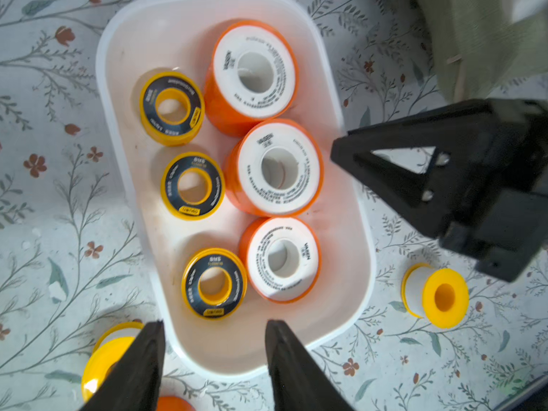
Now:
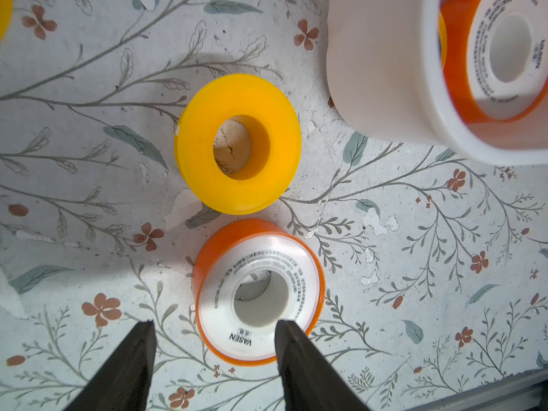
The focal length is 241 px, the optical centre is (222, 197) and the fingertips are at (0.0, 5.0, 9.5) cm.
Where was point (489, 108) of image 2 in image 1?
[280, 295]
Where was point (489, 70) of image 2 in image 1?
[273, 275]
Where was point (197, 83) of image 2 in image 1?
[100, 328]
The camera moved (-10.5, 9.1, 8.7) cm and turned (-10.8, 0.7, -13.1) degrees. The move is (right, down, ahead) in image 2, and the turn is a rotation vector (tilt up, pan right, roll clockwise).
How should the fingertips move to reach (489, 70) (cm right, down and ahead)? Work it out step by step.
In image 1: (273, 275)
Lens distortion: small
Corrected for the turn = (273, 275) rotated by (10.8, -0.7, 13.1) degrees = (255, 236)
Shift in x = 255 - 489 = -234 px
Pixels from centre = 255 - 222 = 33 px
Depth = (focal length × move right - pixels from centre × move ahead) / shift = (241 × (-10.5) - 33 × 8.7) / (-234) = (-2530.5 - 287.1) / (-234) = -2817.6 / (-234) = 12.0 cm
Right of the camera ≈ 13.4 cm
Down from the camera ≈ -6.0 cm
From the fingertips = (right, down, depth) - fingertips = (13.4, -6.0, 12.0) - (0.0, 5.0, 9.5) = (13.4, -11.0, 2.5) cm
Between the fingers? no
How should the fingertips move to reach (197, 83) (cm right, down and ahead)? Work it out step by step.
In image 1: (100, 328)
Lens distortion: small, but non-square pixels can throw off triangulation
Depth ≈ 12.0 cm
Right of the camera ≈ -1.2 cm
Down from the camera ≈ -5.4 cm
From the fingertips = (right, down, depth) - fingertips = (-1.2, -5.4, 12.0) - (0.0, 5.0, 9.5) = (-1.2, -10.4, 2.5) cm
Between the fingers? no
